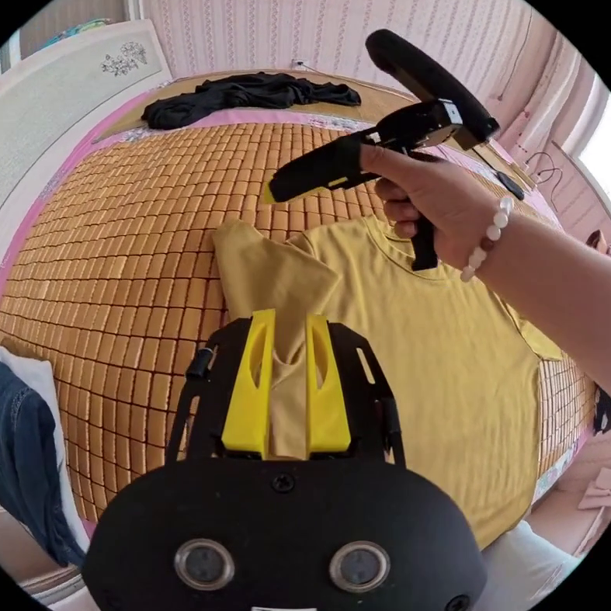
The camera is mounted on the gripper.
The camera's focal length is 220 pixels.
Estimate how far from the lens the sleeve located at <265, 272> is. It's roughly 253 millimeters from the lens.
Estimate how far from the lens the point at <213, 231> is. It's roughly 274 millimeters from the lens.
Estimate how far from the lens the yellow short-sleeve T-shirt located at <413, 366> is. It's roughly 234 millimeters from the lens.
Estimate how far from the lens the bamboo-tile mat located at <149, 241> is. It's roughly 259 millimeters from the lens.
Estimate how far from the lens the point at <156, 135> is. It's roughly 404 millimeters from the lens.
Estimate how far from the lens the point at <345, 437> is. It's roughly 62 millimeters from the lens.
